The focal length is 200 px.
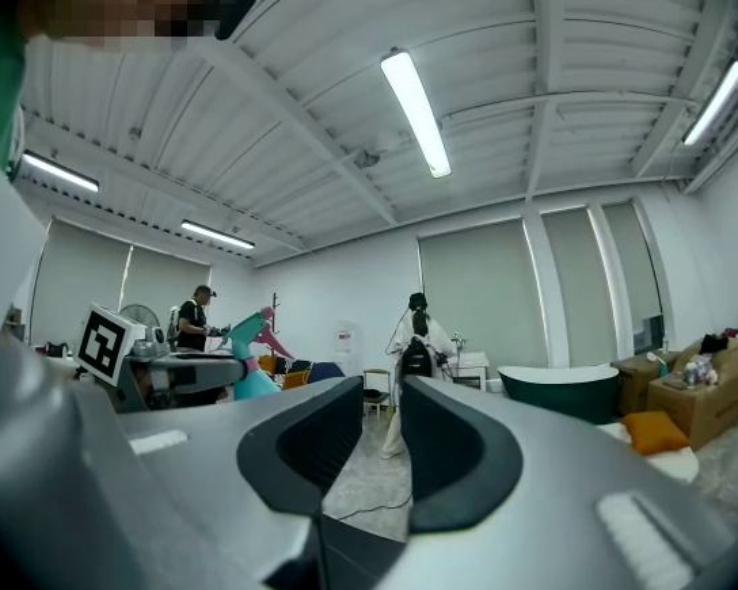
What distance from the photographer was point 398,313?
3337 millimetres

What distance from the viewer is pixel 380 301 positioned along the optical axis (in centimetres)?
350.2

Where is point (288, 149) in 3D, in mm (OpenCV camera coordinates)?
(-990, -1697, 2015)

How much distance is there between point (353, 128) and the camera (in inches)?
70.05

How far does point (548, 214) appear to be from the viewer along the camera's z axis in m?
2.416

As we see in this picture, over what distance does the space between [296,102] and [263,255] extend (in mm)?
4043

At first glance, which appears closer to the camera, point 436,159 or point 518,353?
point 436,159

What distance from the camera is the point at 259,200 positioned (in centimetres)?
289.9

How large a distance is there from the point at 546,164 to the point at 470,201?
4.142 ft

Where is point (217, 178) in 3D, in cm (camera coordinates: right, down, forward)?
(-218.7, -159.6, 228.9)

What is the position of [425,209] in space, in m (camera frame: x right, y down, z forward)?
(0.926, -1.413, 3.122)

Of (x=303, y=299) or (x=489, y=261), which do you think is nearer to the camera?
(x=489, y=261)

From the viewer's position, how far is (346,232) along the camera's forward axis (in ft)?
12.508

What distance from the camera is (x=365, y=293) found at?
3.639m

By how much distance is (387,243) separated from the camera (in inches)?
141.77

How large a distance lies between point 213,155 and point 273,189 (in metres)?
0.970

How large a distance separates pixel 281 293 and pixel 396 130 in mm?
3970

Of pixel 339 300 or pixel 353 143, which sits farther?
pixel 339 300

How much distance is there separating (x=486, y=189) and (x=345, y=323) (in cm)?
325.9

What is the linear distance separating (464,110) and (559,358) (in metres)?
3.436

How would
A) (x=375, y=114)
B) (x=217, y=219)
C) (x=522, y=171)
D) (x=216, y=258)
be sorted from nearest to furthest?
(x=375, y=114) → (x=522, y=171) → (x=217, y=219) → (x=216, y=258)

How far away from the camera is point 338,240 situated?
12.728 feet

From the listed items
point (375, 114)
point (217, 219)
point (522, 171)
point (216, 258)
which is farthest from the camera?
point (216, 258)
